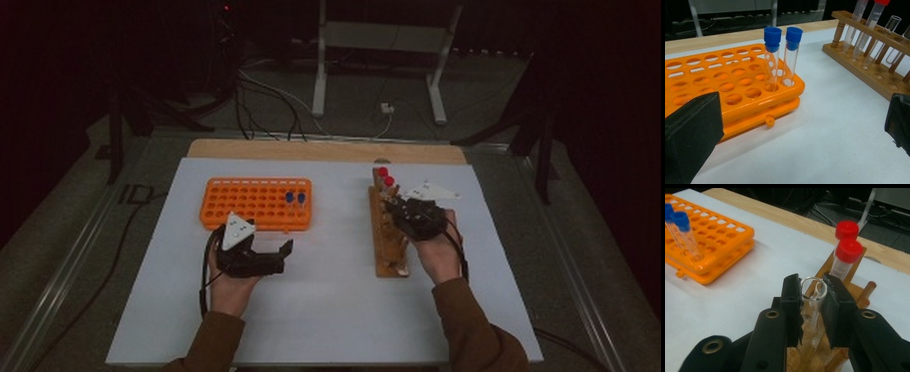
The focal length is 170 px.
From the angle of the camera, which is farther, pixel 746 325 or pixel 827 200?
pixel 827 200

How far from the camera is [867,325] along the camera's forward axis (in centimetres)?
6.2

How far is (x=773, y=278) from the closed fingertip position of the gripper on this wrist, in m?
0.176

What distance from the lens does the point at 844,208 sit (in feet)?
4.871

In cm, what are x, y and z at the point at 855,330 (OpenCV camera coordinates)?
(2.8, 2.1, 6.7)

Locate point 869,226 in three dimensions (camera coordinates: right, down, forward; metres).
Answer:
(0.793, -0.512, 1.562)

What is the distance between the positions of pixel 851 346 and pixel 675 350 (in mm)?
216

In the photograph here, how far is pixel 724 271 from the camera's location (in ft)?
0.952

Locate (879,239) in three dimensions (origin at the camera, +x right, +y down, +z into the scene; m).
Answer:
(0.808, -0.355, 1.429)

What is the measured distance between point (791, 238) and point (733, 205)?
0.805ft

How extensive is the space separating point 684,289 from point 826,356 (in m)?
0.229

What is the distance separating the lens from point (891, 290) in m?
0.272

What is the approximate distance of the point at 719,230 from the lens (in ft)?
0.955

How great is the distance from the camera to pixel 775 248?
334 mm

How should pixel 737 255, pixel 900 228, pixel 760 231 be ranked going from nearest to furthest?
pixel 737 255, pixel 760 231, pixel 900 228

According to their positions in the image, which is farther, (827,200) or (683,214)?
(827,200)

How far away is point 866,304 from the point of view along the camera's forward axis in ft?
0.555

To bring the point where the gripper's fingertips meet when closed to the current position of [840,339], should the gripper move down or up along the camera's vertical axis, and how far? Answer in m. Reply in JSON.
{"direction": "down", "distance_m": 0.022}

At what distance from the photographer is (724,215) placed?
1.357 feet

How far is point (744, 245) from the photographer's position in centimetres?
29.8

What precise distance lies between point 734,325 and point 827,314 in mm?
174

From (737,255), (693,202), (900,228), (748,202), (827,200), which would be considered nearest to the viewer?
(737,255)

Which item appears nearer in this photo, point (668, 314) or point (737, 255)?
point (668, 314)

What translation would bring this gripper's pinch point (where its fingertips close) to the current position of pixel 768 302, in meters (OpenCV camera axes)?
(-0.042, 0.027, 0.139)

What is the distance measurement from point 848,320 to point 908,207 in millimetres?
1664

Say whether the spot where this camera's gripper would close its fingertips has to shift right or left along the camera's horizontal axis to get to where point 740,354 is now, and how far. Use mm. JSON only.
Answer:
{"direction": "left", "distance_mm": 31}

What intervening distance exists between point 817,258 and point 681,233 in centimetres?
21.7
